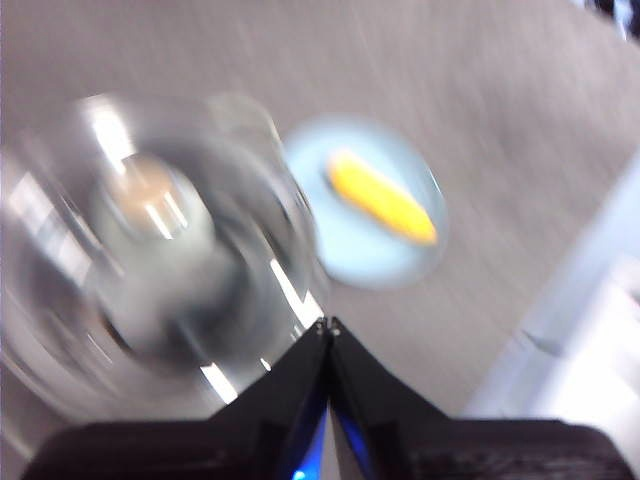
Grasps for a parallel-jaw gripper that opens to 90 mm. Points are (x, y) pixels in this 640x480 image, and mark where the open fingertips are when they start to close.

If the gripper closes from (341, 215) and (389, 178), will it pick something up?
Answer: Yes

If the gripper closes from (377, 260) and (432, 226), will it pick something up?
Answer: No

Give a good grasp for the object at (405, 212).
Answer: [[353, 220], [389, 182]]

